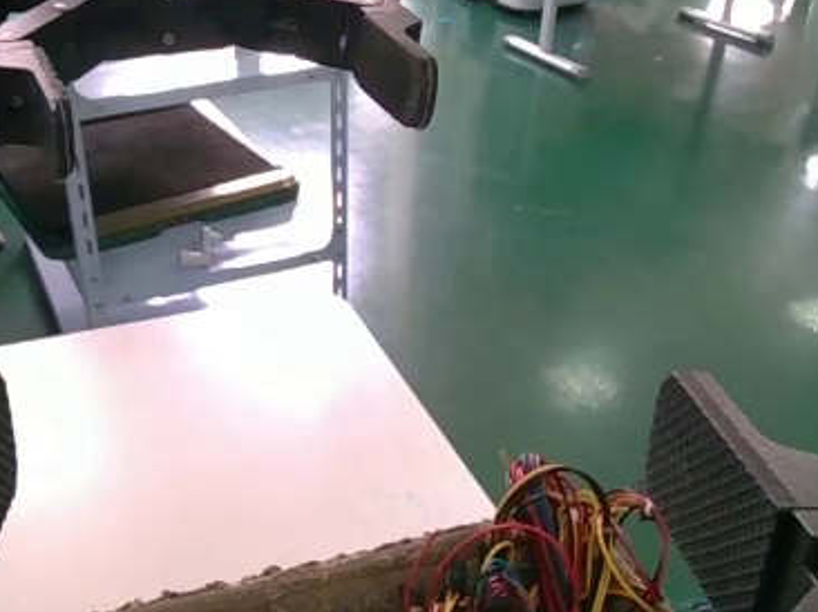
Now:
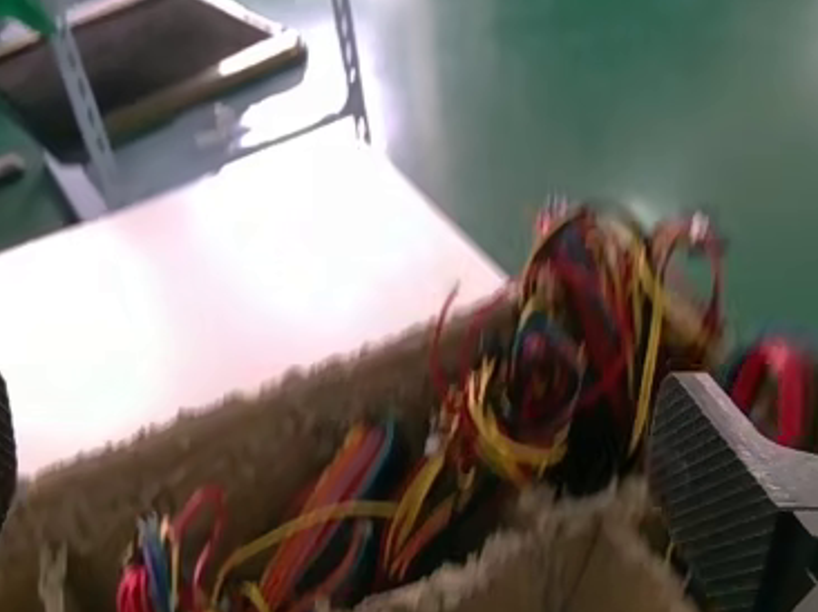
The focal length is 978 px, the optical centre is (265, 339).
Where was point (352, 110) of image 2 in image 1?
[333, 254]
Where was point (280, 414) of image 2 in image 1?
[256, 605]
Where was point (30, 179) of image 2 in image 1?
[8, 255]
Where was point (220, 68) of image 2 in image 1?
[215, 189]
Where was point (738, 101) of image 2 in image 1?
[692, 299]
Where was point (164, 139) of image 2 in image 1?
[150, 247]
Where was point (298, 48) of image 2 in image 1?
[290, 181]
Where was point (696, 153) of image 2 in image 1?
[647, 341]
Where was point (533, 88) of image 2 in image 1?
[503, 252]
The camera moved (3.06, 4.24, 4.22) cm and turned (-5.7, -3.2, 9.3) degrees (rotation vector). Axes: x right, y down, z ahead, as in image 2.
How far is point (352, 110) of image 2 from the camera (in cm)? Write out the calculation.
Same point in image 1: (333, 254)
Lens distortion: small
Without the rotation = (333, 254) rotated by (5.7, 3.2, -9.3) degrees = (366, 140)
Disparity in y = 140 - 110 = 30 px
Pixels from centre = 140 - 339 = -199 px
Depth = (focal length * move down - pixels from centre * move ahead) / disparity = (978 * 4.24 - (-199) * 4.22) / 30 = (4146.72 - (-839.78)) / 30 = 4986.5 / 30 = 166.2 cm
